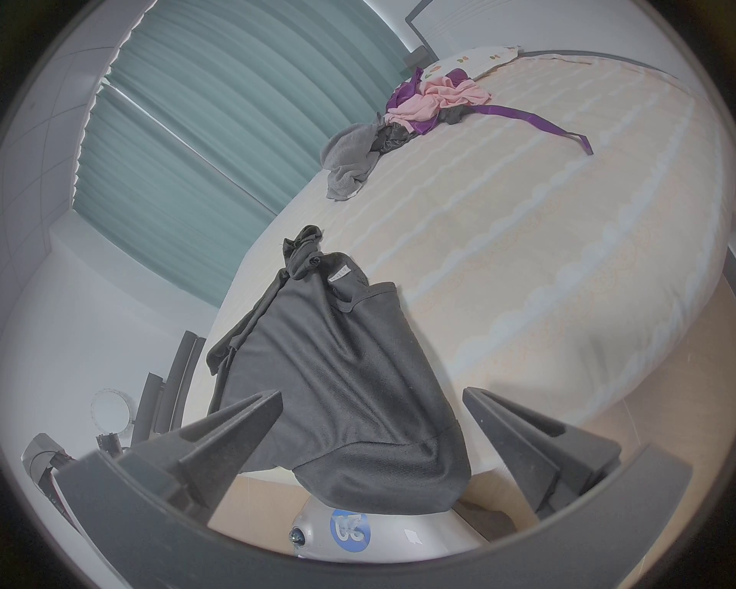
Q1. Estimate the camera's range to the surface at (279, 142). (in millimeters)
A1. roughly 1212mm

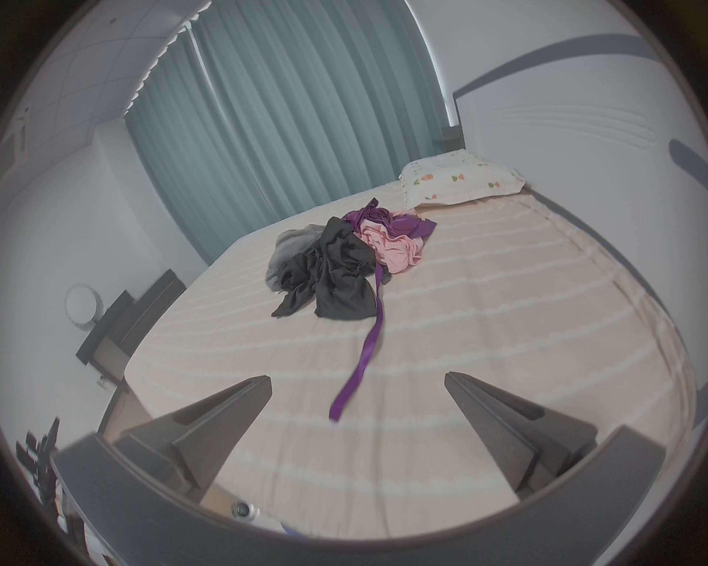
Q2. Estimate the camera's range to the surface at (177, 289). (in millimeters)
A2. roughly 2034mm

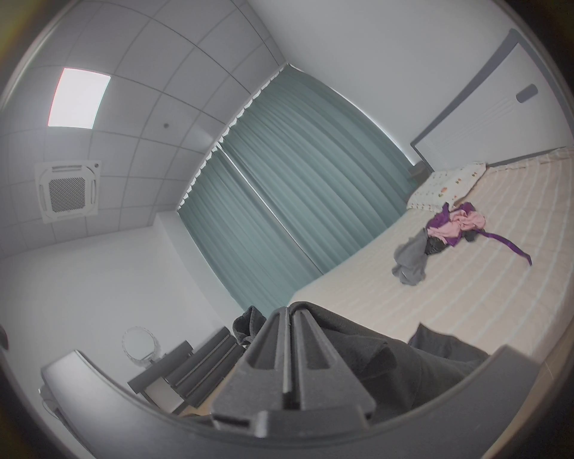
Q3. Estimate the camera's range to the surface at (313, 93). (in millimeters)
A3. roughly 1612mm

